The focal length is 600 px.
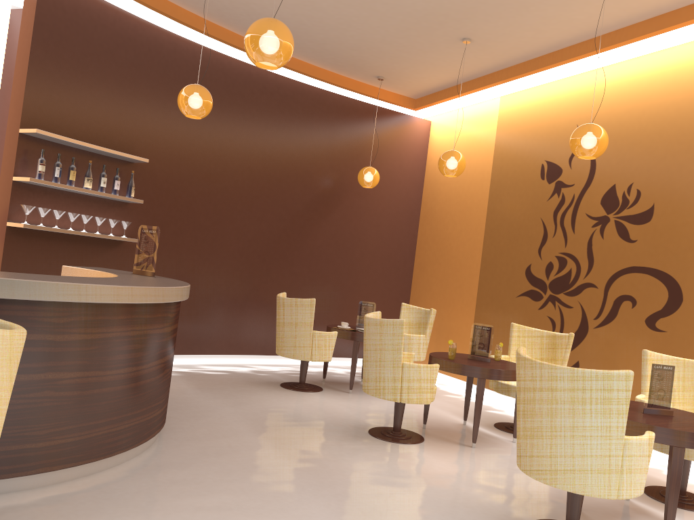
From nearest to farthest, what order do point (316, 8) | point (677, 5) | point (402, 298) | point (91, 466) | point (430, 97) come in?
point (91, 466) < point (677, 5) < point (316, 8) < point (430, 97) < point (402, 298)

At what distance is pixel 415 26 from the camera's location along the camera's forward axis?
250 inches

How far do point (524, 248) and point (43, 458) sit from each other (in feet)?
18.5

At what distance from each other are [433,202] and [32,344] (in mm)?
6686

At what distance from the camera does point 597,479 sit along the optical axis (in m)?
3.04

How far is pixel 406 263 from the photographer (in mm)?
9136

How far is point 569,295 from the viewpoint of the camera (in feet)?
21.4

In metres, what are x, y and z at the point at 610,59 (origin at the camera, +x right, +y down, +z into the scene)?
(2.75, -2.10, 6.28)

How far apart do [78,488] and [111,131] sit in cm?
420

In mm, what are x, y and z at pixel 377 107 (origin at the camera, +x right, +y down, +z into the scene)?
(450, -2221, 8774)

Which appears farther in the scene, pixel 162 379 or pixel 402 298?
pixel 402 298

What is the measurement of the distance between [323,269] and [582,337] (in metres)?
3.57

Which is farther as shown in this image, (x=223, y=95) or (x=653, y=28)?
(x=223, y=95)

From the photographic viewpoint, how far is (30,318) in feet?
10.0

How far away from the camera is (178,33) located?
7.06 metres

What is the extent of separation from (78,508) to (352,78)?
6.66m

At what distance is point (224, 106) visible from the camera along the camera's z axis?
740cm

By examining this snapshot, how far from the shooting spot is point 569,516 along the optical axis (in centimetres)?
335

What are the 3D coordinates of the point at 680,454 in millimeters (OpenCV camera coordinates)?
(1867, 1090, 3361)

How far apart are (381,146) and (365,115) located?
19.9 inches

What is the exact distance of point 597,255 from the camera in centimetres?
628

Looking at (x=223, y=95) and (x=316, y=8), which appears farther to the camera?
(x=223, y=95)

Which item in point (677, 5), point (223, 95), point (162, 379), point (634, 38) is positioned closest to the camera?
point (162, 379)
